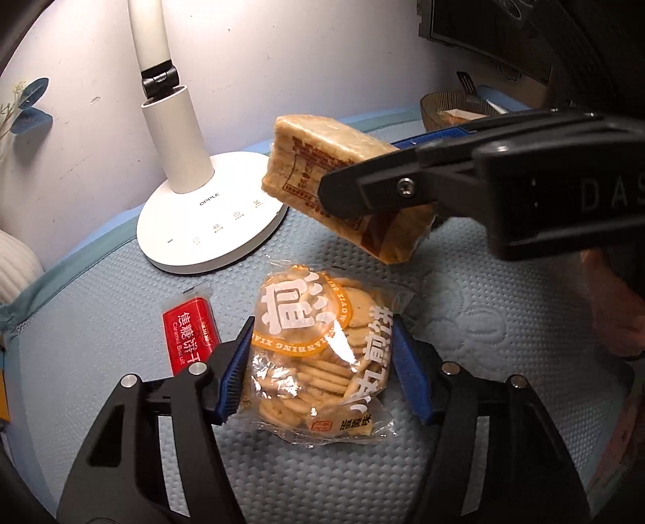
Q: Range to the surface at (454, 66) in mm? Reply in plain English.
A: Around 380 mm.
Q: Camera-to-crackers at (323, 355) range in mm? Reply in plain English.
A: The camera is 89 mm from the crackers at (323, 355).
Q: The surface at (211, 106): less than 200 mm from camera? Reply YES or NO.
A: NO
Q: Depth of the surface at (305, 83) from the viewer in mm? Reply in plain English.
A: The depth is 281 mm.
Q: Can you tell how much farther the camera is from the surface at (315, 350) than from the surface at (393, 204) in mm? Reply in plain English.
A: The surface at (315, 350) sits 21 mm further back.
Q: How much distance separates the camera from the surface at (229, 147) in mm? Reply in plain English.
A: That's 287 mm.
